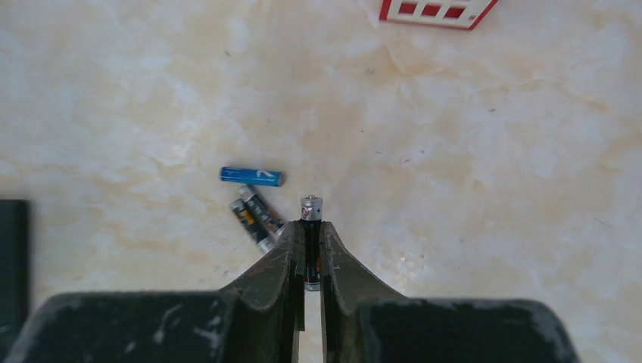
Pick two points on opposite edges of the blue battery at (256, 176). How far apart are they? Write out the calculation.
Actual size: about 4.3 cm
Endpoints: (219, 174), (281, 179)
Size in pixels = sqrt((281 - 219)^2 + (179 - 174)^2) = 62 px
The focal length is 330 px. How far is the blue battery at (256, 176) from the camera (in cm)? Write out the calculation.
Depth = focal length * actual size / size in pixels = 330 * 4.3 / 62 = 22.9 cm
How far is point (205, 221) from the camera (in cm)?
23.3
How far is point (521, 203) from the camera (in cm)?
22.0
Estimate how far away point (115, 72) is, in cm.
23.7
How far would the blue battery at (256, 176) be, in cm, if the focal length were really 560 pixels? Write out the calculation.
Depth = focal length * actual size / size in pixels = 560 * 4.3 / 62 = 38.8 cm
